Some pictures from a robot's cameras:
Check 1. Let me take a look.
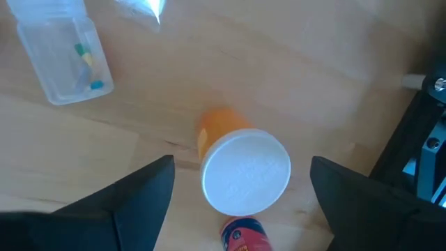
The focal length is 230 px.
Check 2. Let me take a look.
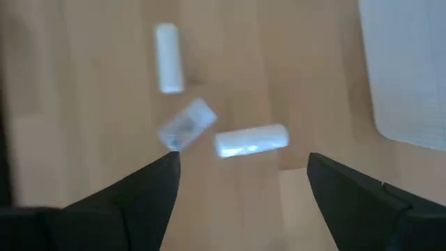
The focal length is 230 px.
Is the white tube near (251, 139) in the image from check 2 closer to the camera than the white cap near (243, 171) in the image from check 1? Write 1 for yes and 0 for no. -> 0
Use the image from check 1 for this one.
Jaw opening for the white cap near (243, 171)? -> about 4.3 centimetres
